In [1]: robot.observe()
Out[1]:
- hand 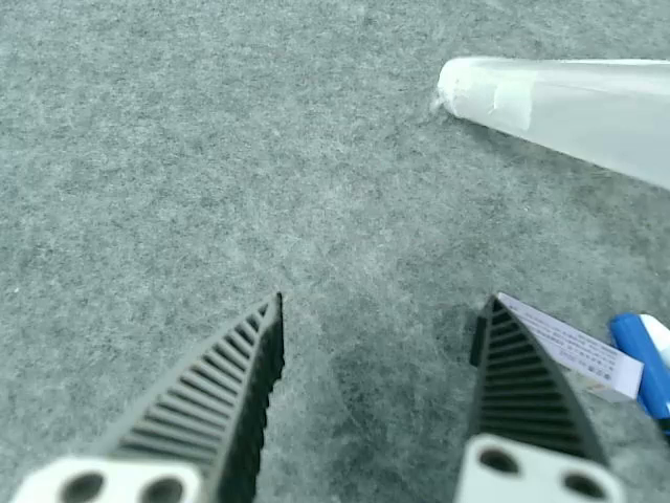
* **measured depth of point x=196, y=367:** 10.1 cm
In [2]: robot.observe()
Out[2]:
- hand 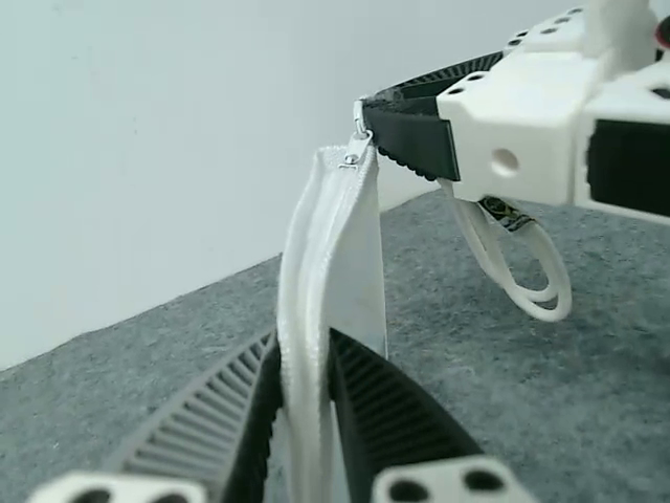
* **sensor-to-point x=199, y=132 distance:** 46.2 cm
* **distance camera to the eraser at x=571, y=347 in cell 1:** 17.9 cm
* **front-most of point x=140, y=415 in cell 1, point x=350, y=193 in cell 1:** Point x=140, y=415 in cell 1
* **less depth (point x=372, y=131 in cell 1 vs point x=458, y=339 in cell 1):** Point x=458, y=339 in cell 1
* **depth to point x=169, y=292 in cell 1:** 19.8 cm
